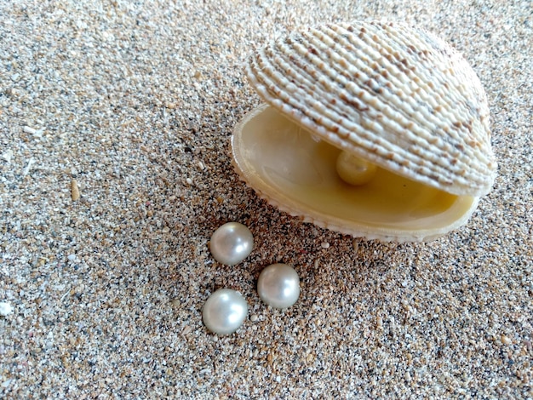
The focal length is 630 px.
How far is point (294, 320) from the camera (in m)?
0.140
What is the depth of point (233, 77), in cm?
16.3
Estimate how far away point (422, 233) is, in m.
0.136
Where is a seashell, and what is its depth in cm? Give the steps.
Position in the image: (367, 132)
Opposite edges: (260, 106), (495, 165)
Span in the image = √((495 − 260)² + (165 − 106)²) = 242 px
Real span ≈ 5.0 cm
Distance from the camera = focal length × real span / span in the image = 630 × 5.0 / 242 = 13.0 cm
